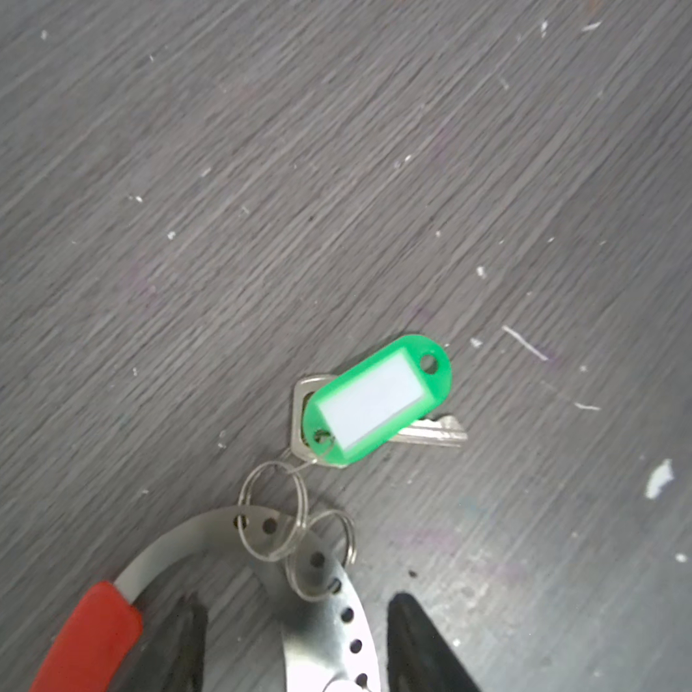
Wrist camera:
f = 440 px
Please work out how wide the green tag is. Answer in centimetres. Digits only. 2.2
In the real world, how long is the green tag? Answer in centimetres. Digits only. 4.9
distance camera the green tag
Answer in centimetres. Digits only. 12.9
